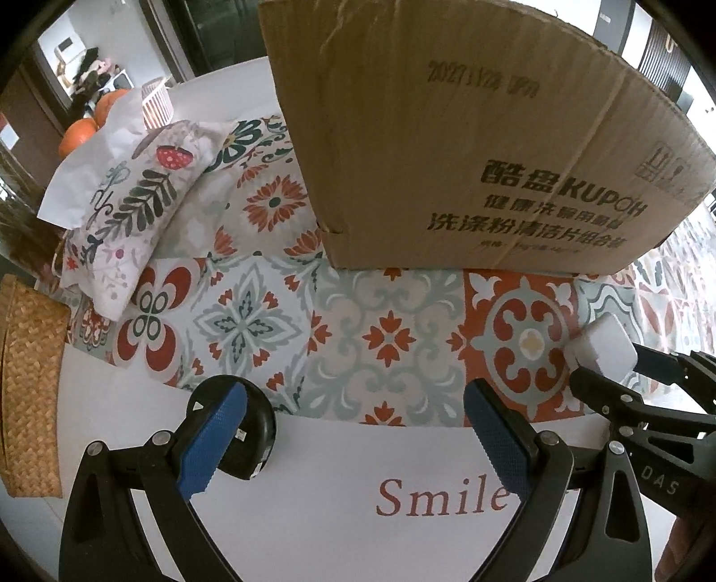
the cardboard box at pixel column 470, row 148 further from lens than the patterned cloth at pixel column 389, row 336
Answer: no
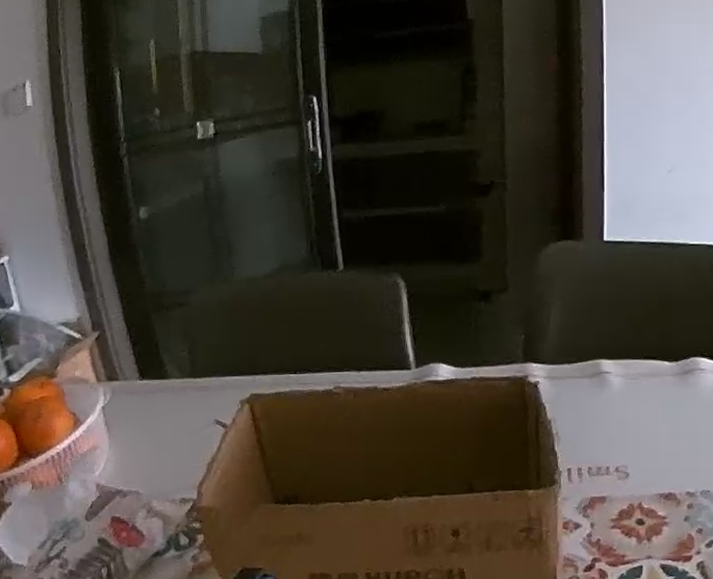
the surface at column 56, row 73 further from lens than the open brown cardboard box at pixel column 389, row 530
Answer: yes
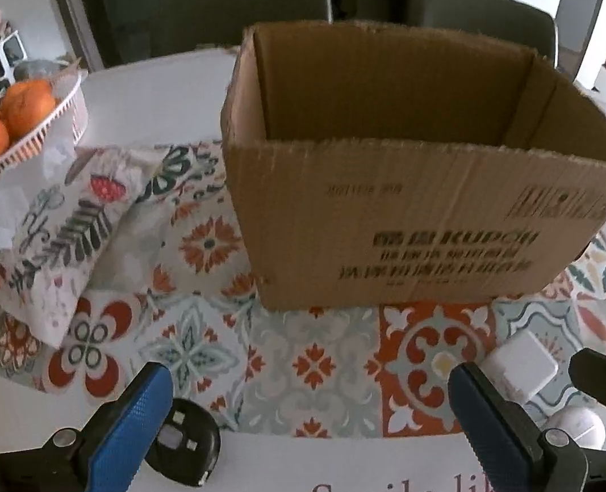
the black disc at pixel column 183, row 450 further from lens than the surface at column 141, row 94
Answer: no
